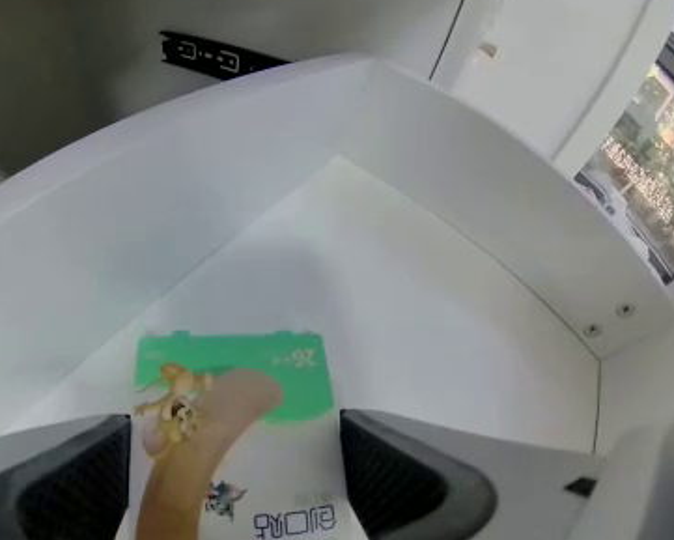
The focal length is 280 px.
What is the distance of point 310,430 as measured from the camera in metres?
0.105

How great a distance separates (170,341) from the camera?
0.099 meters

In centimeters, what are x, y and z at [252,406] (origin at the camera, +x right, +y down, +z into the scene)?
(-3.0, 5.4, 10.0)

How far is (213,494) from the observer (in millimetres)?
85

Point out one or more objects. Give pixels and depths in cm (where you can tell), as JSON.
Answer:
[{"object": "open white drawer", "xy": [490, 286]}, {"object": "green-and-white bandage packet", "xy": [232, 512], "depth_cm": 8.4}]

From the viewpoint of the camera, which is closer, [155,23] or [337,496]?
[337,496]

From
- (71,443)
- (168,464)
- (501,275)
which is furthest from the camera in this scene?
(501,275)

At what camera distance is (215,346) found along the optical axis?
0.342 ft

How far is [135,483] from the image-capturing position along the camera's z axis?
0.075 m

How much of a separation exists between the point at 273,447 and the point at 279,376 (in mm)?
28

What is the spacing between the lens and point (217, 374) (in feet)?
0.328

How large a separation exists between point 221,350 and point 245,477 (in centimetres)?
5.2

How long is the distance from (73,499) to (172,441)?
0.043m

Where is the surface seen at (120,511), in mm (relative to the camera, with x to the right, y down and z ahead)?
(-72, 94, 64)

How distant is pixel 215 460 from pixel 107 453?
0.133 feet

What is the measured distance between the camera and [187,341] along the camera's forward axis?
101mm

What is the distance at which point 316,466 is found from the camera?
10.1cm
